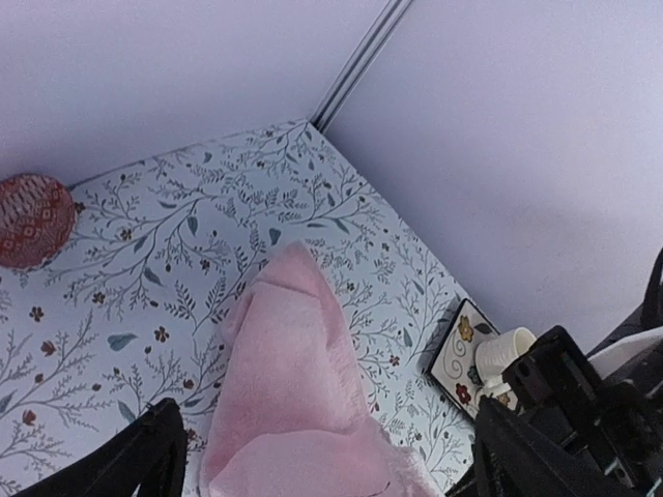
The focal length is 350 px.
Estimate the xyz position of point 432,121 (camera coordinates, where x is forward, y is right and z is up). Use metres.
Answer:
(0.620, 0.197, 0.230)

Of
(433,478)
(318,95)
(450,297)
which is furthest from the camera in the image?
(318,95)

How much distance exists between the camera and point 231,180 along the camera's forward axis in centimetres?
51.7

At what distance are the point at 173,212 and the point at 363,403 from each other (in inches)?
13.59

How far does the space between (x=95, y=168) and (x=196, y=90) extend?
6.71 inches

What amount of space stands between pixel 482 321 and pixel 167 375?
542mm

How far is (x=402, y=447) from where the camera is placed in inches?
15.91

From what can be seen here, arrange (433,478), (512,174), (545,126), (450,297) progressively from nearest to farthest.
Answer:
1. (433,478)
2. (545,126)
3. (512,174)
4. (450,297)

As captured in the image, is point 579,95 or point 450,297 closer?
point 579,95

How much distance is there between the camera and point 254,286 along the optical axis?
1.386ft

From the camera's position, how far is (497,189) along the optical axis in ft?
1.96

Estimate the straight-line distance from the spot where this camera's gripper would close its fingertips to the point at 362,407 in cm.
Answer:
35.2

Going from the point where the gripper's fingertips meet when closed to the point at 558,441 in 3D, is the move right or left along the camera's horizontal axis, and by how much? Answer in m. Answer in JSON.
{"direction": "right", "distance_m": 0.095}

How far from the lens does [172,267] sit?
1.288 ft

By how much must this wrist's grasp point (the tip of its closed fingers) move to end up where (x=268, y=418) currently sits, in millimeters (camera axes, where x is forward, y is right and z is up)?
(250, -64, -136)

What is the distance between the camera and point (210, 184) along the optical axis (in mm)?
493

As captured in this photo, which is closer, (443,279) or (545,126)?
(545,126)

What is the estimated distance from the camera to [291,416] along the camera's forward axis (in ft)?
1.18

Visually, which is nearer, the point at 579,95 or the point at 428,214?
the point at 579,95

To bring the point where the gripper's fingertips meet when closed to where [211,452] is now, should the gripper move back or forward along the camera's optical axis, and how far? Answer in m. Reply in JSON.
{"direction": "forward", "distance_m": 0.202}

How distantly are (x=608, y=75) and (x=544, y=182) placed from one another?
226 mm

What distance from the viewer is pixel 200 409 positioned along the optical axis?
0.32m

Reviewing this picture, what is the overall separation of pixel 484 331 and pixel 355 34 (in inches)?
23.60

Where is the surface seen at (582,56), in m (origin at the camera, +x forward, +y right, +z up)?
(0.411, 0.410, 0.302)

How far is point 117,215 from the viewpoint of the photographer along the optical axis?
0.39 meters

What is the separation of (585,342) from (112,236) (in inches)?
33.28

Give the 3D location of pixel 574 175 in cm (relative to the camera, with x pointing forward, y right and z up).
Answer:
(49.8, 42.3, 11.7)
